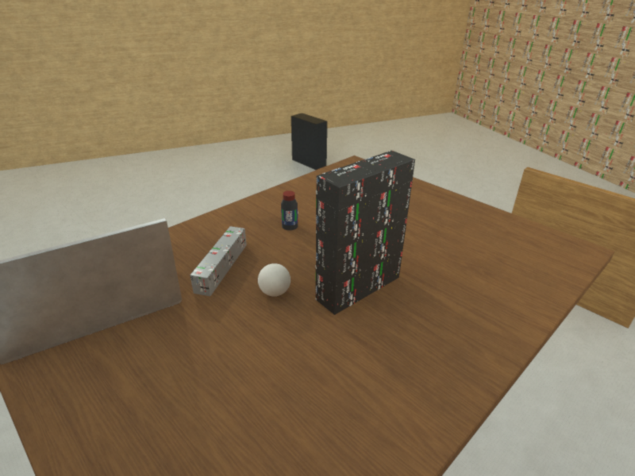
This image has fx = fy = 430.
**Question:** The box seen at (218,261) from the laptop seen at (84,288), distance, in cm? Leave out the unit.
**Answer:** 25.6

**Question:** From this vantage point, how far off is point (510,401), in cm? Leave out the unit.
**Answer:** 173.4

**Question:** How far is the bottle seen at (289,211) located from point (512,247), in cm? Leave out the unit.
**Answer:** 54.6

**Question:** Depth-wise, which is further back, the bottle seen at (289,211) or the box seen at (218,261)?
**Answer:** bottle

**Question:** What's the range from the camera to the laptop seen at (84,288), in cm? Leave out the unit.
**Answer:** 72.6

